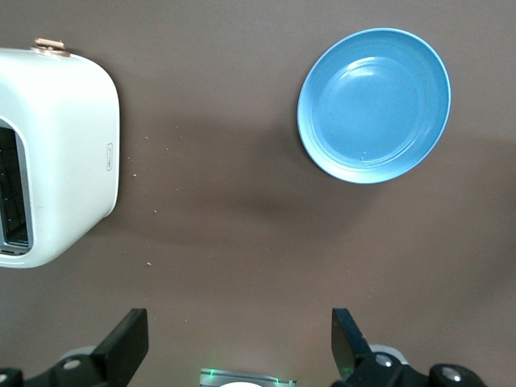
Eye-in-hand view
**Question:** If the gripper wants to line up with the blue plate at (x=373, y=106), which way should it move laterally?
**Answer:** Right

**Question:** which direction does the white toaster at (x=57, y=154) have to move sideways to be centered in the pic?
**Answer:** Right

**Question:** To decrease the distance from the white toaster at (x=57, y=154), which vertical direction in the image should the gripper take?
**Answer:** Up

